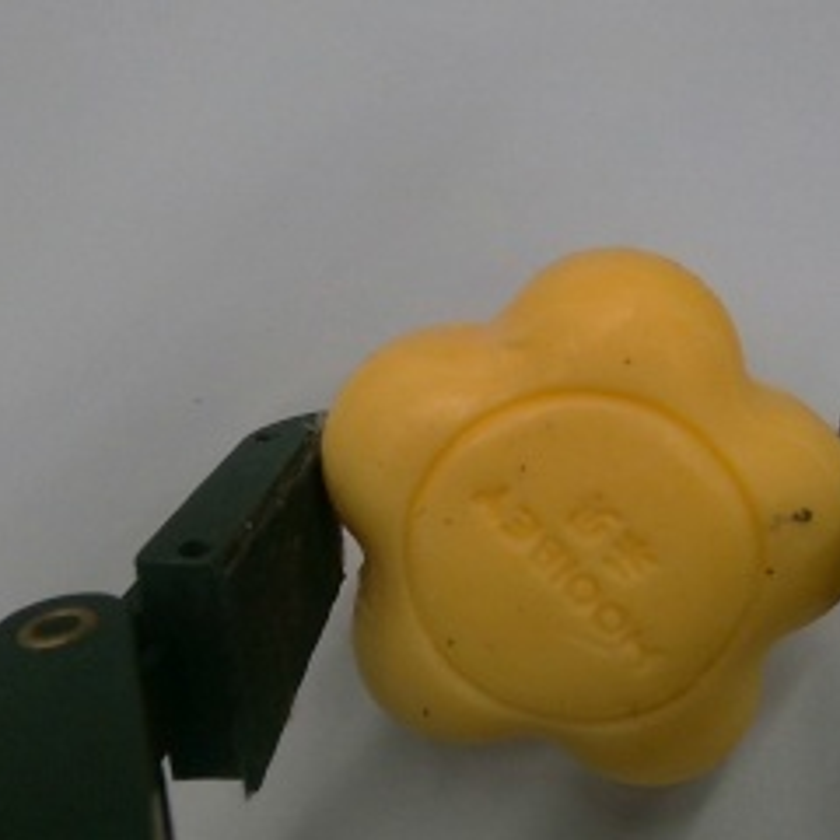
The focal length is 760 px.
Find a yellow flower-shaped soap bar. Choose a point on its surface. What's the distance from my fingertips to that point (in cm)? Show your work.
Where the fingertips would meet: pixel (569, 470), depth ≈ 11.4 cm
Yellow flower-shaped soap bar: pixel (603, 502), depth ≈ 7.0 cm
Ahead = object depth − fingertip depth = 7.0 − 11.4 = -4.4 cm
Right of the fingertips ≈ 0.0 cm
Down from the fingertips ≈ 0.0 cm
Total distance = √(ahead² + right² + down²) = √((-4.4)² + 0.0² + 0.0²) = 4.4 cm
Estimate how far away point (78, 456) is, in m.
0.134
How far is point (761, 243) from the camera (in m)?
0.145
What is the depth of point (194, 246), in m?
0.151
